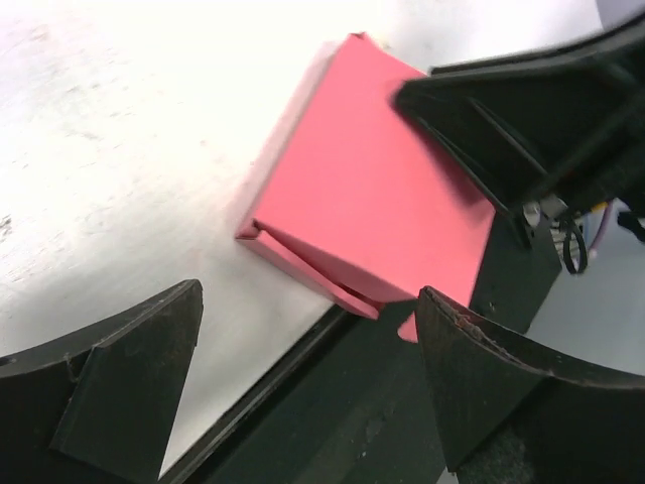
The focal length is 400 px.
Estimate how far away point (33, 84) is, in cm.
14.2
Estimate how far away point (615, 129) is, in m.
0.15
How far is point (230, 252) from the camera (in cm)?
18.5
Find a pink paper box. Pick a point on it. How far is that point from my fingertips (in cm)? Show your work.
Where the fingertips would meet: pixel (307, 292), depth ≈ 14.9 cm
Pink paper box: pixel (366, 212), depth ≈ 18.6 cm
Forward = object depth - fingertip depth = 18.6 - 14.9 = 3.7 cm
Right of the fingertips ≈ 2.6 cm
Down from the fingertips ≈ -3.3 cm
Distance = √(forward² + right² + down²) = √(3.7² + 2.6² + (-3.3)²) = 5.6 cm
